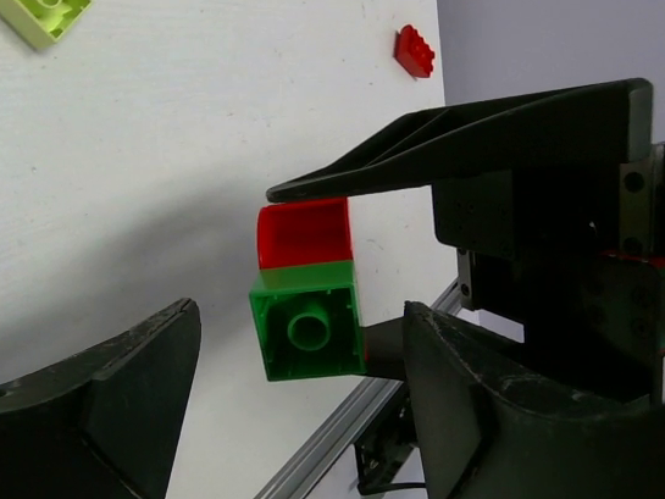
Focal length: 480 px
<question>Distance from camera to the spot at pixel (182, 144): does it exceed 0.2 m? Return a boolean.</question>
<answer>true</answer>
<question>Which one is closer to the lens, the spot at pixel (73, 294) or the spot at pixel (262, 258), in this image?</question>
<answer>spot at pixel (262, 258)</answer>
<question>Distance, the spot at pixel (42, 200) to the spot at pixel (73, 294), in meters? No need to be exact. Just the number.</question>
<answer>0.05</answer>
